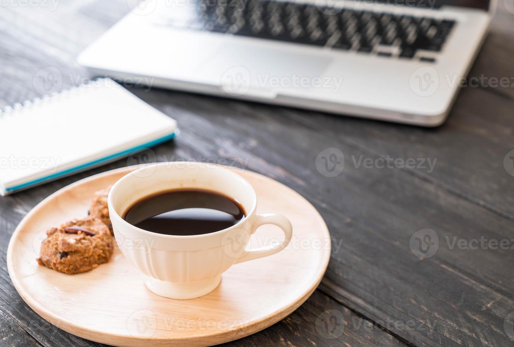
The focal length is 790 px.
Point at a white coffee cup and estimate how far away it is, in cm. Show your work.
Pixel: (192, 251)
Endpoints: (110, 218), (287, 242)
Span in pixels = √((287 − 110)² + (242 − 218)²) = 179 px
Actual span ≈ 10.5 cm
Distance = focal length × actual span ÷ span in pixels = 790 × 10.5 ÷ 179 = 46.3 cm
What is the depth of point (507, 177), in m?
0.642
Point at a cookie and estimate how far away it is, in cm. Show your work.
Pixel: (76, 246)
Endpoints: (36, 259), (111, 236)
Span in pixels = √((111 − 36)² + (259 − 236)²) = 78 px
Actual span ≈ 4.8 cm
Distance = focal length × actual span ÷ span in pixels = 790 × 4.8 ÷ 78 = 48.6 cm
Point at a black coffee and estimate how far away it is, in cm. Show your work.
Pixel: (185, 212)
Endpoints: (125, 214), (243, 210)
Span in pixels = √((243 − 125)² + (214 − 210)²) = 118 px
Actual span ≈ 7.3 cm
Distance = focal length × actual span ÷ span in pixels = 790 × 7.3 ÷ 118 = 48.9 cm
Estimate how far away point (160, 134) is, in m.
0.643
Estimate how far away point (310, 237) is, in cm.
53.1
